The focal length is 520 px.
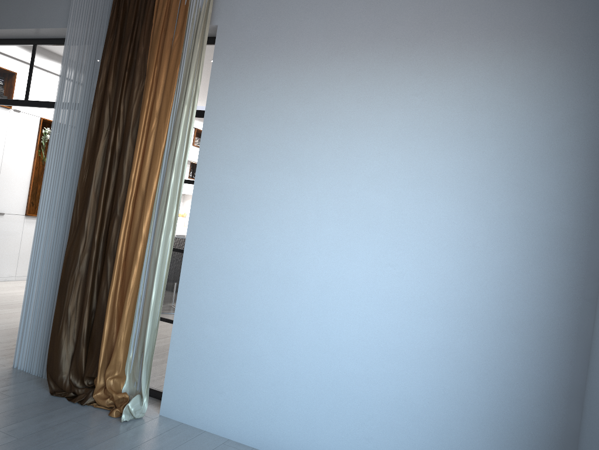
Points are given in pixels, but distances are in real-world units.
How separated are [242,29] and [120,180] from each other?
4.44 ft

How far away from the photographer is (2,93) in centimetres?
472

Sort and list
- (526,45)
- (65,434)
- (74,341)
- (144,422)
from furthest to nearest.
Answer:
(74,341)
(144,422)
(65,434)
(526,45)

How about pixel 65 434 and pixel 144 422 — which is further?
pixel 144 422

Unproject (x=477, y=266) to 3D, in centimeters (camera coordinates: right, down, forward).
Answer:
(97, 30, 281)

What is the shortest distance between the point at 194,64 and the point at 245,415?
234 cm

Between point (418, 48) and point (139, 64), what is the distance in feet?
6.44

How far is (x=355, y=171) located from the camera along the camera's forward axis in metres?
3.12

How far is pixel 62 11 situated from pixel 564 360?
14.2ft

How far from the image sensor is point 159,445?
309 centimetres

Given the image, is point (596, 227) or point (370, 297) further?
point (370, 297)

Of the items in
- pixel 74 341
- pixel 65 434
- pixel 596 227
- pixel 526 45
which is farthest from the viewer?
pixel 74 341

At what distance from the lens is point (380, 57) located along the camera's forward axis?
311 cm

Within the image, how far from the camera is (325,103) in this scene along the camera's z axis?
3232 mm

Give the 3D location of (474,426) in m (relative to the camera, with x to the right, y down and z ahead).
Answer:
(0.93, 1.14, 2.76)

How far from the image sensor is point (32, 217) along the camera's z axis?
7626 mm

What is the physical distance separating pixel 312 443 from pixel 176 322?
3.90 feet

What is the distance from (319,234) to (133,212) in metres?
1.38

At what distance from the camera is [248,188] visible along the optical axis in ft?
11.2

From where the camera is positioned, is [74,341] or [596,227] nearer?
[596,227]

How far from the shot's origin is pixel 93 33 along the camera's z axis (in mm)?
3981

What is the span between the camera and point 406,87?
304 centimetres

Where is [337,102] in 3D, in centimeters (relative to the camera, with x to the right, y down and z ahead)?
(23, -67, 320)
